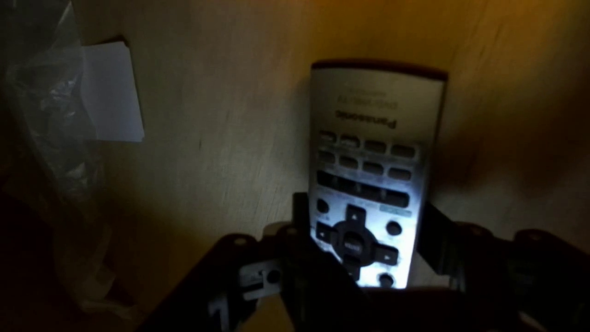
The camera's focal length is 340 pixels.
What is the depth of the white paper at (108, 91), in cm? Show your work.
Real size: about 5.9 cm
Edge pixels: (100, 44), (118, 140)
Apparent size = sqrt((118 - 100)^2 + (140 - 44)^2) = 98 px
Distance = focal length * real size / apparent size = 340 * 5.9 / 98 = 20.5 cm
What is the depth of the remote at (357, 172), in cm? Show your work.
Real size: about 4.7 cm
Edge pixels: (309, 164), (428, 184)
Apparent size = sqrt((428 - 309)^2 + (184 - 164)^2) = 121 px
Distance = focal length * real size / apparent size = 340 * 4.7 / 121 = 13.2 cm
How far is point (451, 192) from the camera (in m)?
0.15
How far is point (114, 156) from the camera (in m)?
0.23
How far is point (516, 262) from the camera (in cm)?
11.4
